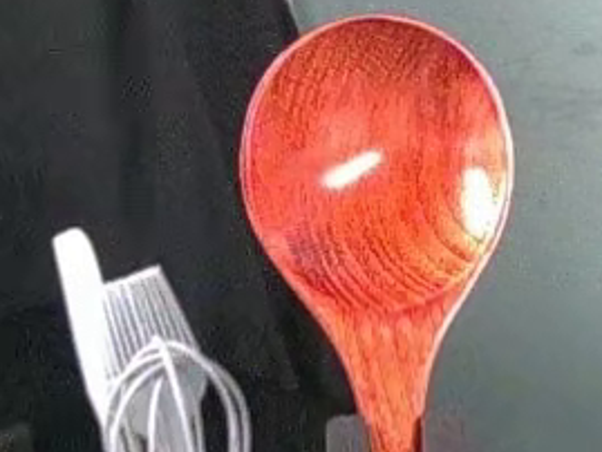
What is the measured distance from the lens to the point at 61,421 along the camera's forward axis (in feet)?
2.378

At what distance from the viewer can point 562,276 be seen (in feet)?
2.779

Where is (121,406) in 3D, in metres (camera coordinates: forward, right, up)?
(0.292, -0.057, -0.056)

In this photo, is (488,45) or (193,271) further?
(193,271)

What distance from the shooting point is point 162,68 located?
0.909 m

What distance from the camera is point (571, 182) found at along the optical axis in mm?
796

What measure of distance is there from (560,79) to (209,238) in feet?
1.417

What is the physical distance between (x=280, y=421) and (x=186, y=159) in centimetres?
37.2

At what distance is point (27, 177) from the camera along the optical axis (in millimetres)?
870

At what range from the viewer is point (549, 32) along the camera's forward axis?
2.455ft

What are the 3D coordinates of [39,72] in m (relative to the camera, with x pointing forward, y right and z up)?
(0.848, -0.252, 0.149)

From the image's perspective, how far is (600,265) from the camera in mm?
812

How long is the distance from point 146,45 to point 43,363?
324 millimetres

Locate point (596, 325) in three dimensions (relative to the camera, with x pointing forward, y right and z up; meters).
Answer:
(0.842, 0.280, -0.093)

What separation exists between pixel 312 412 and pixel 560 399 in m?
0.356

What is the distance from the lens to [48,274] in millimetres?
910

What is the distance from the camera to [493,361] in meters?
0.952

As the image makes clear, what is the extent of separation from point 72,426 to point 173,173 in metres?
0.320
